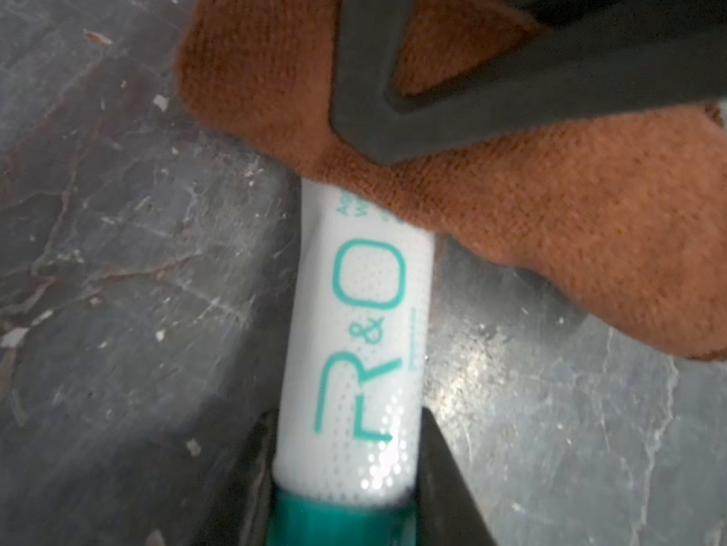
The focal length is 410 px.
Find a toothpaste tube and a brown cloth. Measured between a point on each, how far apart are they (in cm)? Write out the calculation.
Toothpaste tube: pixel (342, 530), depth ≈ 6.9 cm
Brown cloth: pixel (631, 205), depth ≈ 7.9 cm
Gap across the image ≈ 7.7 cm
Depth gap = 7.9 - 6.9 = 1.0 cm
Straight-line distance = √(gap across the image² + depth gap²) = √(7.7² + 1.0²) = 7.8 cm
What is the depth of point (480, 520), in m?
0.065
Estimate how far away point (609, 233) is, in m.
0.081
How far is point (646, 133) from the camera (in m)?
0.074
